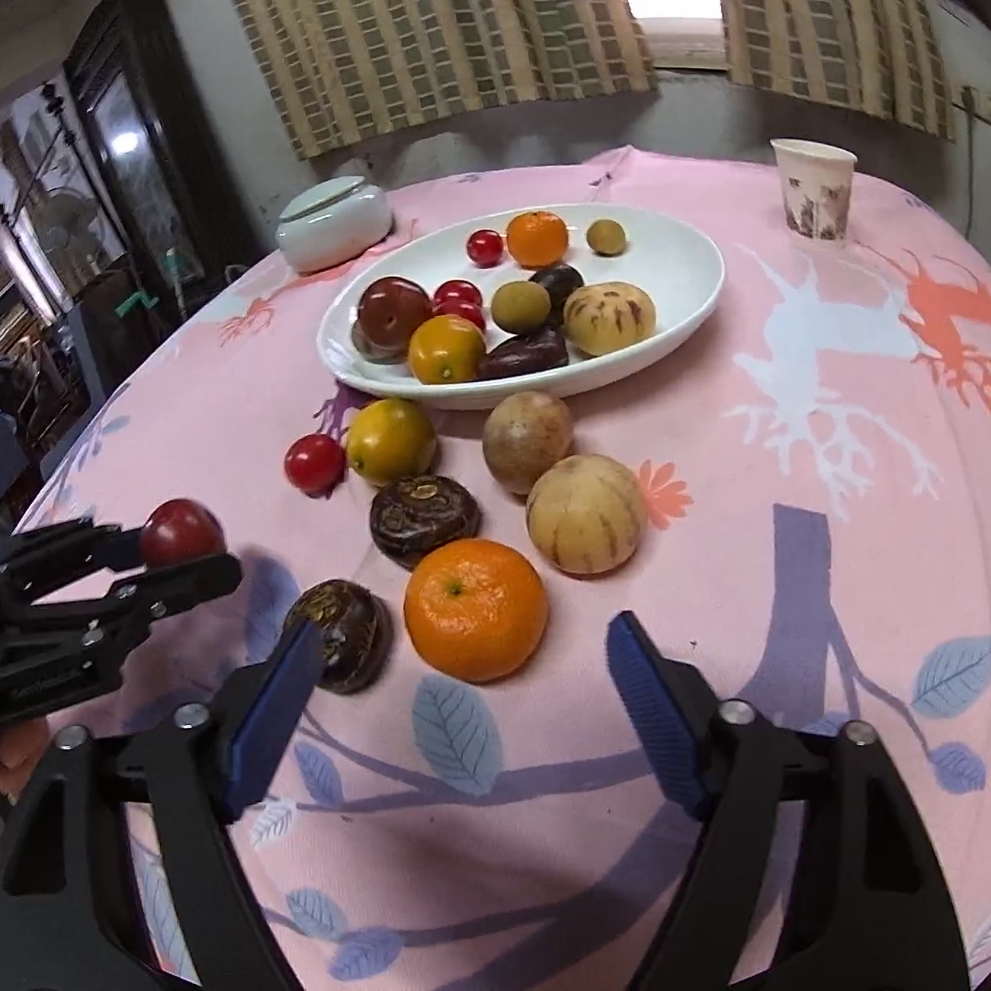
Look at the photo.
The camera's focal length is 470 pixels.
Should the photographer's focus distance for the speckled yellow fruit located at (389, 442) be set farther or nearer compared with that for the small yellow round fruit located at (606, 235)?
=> nearer
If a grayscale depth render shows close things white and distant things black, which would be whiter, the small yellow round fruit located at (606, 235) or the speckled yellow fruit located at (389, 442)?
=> the speckled yellow fruit
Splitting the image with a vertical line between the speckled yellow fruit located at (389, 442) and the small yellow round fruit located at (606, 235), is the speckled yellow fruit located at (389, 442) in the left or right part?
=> left
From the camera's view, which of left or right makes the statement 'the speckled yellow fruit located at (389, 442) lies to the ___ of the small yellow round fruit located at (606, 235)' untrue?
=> right
